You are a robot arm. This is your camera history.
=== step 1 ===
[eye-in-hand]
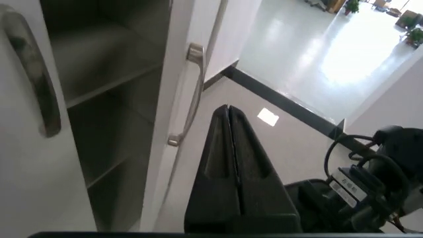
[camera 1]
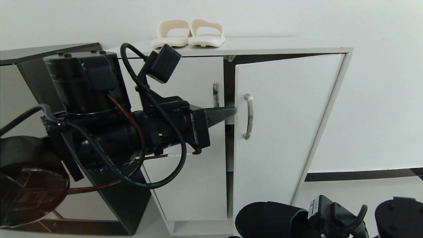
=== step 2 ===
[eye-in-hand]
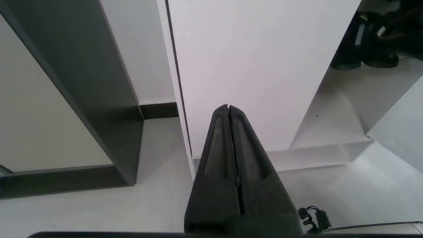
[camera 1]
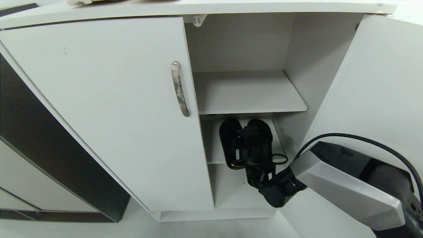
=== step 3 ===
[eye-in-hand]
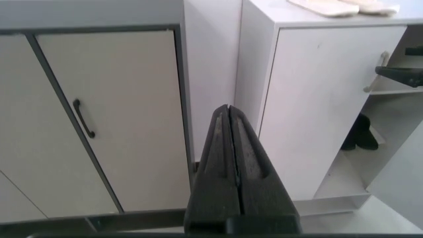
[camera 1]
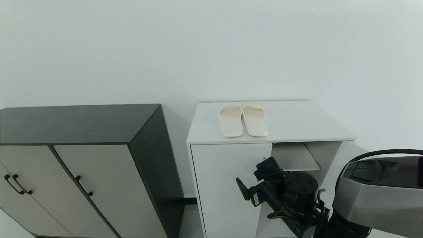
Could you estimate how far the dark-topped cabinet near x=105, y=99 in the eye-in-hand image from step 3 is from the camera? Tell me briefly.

397mm, roughly.

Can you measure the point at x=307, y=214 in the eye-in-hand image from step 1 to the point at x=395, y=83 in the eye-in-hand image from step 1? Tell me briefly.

Best guess: 1124mm.

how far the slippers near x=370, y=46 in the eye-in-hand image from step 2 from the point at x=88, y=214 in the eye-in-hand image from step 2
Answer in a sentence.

They're about 694mm apart.

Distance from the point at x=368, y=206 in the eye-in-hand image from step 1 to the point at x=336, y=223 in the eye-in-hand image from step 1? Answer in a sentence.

My estimate is 43mm.

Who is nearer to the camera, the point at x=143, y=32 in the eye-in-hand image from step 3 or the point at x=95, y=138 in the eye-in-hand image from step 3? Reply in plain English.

Closer: the point at x=143, y=32 in the eye-in-hand image from step 3

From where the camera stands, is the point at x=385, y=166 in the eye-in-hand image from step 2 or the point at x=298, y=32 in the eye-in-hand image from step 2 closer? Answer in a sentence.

Pretty sure it's the point at x=298, y=32 in the eye-in-hand image from step 2.

